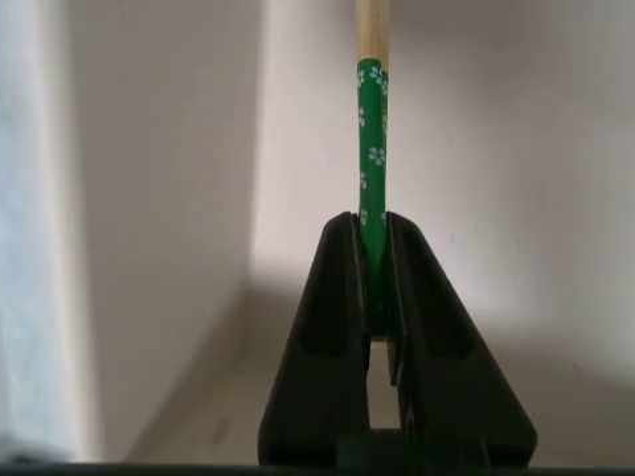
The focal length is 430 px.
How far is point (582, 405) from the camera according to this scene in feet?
0.84

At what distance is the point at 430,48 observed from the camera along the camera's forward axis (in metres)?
0.23

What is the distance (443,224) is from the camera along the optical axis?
25.4cm

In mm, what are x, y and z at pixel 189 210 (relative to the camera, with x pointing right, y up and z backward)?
(-71, 15, -246)

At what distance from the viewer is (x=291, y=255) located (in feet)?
0.99

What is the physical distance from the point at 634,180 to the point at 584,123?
0.04 m

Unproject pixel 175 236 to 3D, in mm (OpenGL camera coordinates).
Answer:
(-77, 1, -240)

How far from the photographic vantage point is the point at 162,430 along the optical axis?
0.26m

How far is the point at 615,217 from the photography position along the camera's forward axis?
217mm

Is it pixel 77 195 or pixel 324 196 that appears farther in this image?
pixel 324 196

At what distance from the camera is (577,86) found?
0.20m

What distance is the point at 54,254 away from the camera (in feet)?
0.60

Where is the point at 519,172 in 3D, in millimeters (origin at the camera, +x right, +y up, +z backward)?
(110, 36, -229)

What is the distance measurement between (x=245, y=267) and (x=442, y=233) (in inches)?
5.53

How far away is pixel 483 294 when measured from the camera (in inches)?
10.11

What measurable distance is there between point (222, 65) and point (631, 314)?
26.5 centimetres

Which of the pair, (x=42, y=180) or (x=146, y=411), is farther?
(x=146, y=411)

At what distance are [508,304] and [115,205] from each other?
0.720 feet

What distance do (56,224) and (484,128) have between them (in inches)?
8.24

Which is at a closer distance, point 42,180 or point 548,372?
point 42,180
